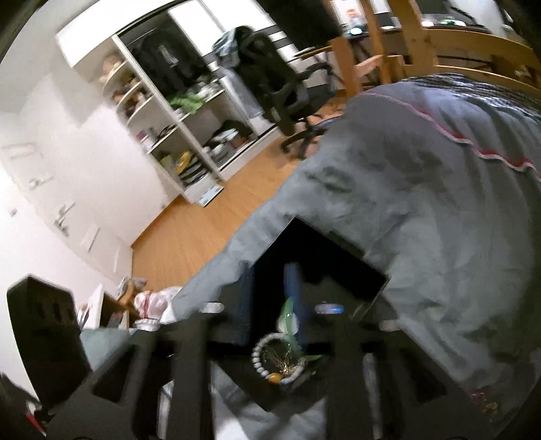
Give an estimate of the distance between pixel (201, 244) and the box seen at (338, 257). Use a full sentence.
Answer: In the real scene, pixel (201, 244) and the box seen at (338, 257) are separated by 1.44 m, point to point.
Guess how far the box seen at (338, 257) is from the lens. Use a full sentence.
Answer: The box seen at (338, 257) is at a depth of 0.19 m.
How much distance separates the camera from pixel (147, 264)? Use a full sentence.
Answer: From the viewpoint of this photo, pixel (147, 264) is 1.79 m away.
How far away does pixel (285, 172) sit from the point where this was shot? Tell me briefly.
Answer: The distance from the camera to pixel (285, 172) is 1.55 m.
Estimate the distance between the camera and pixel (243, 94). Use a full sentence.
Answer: From the viewpoint of this photo, pixel (243, 94) is 1.16 m away.
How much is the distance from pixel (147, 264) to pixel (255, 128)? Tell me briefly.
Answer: The straight-line distance between pixel (147, 264) and pixel (255, 128) is 1.76 m.
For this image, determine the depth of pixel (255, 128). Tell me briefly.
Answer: In camera coordinates, pixel (255, 128) has a depth of 2.03 m.
